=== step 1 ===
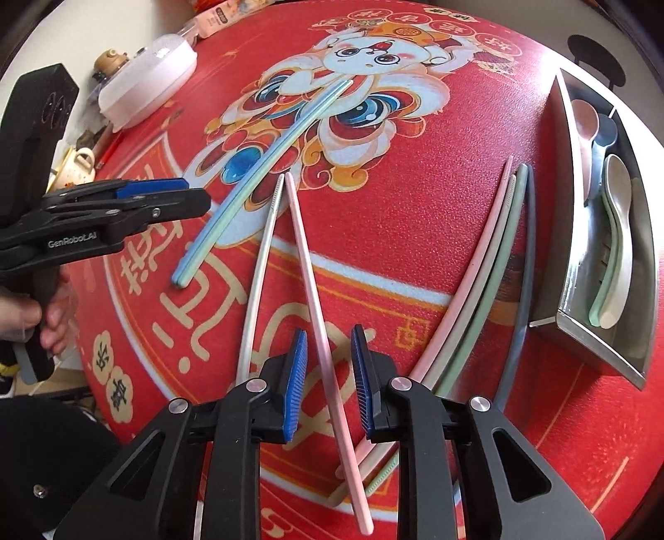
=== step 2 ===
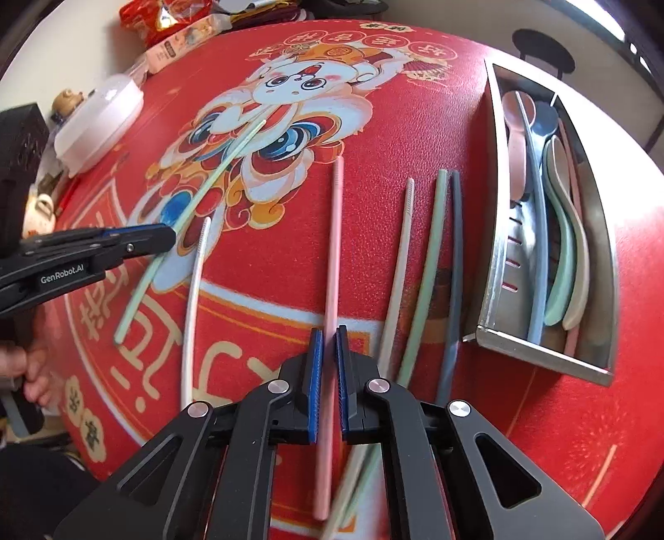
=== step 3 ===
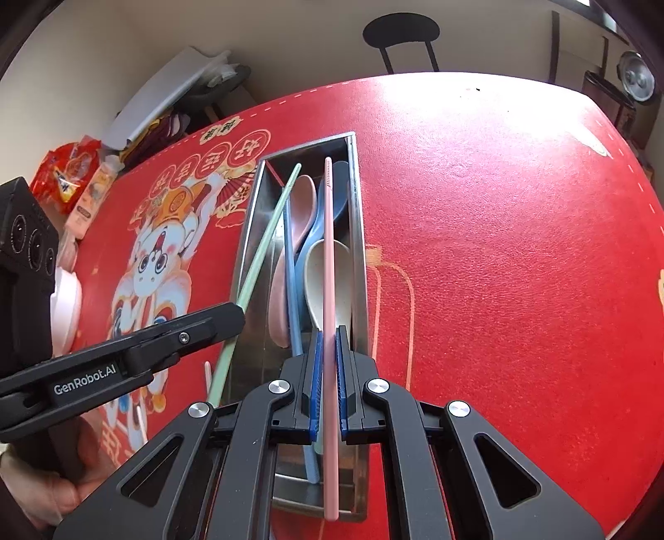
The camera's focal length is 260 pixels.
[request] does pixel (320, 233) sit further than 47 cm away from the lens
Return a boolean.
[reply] False
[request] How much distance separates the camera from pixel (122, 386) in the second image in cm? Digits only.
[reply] 13.8
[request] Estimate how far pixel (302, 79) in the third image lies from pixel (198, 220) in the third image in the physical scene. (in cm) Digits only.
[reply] 98.2
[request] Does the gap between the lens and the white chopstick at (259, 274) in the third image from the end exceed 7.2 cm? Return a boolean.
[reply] True
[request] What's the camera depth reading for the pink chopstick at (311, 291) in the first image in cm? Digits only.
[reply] 13.8
